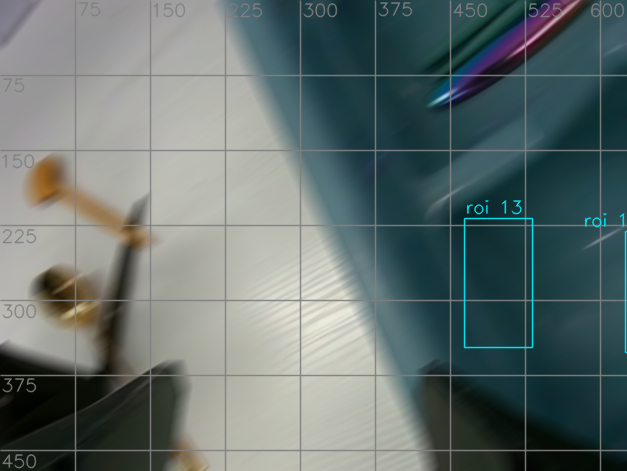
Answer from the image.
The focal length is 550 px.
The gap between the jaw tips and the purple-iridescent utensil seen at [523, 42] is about 19.4cm.
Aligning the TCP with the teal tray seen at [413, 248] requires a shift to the right.
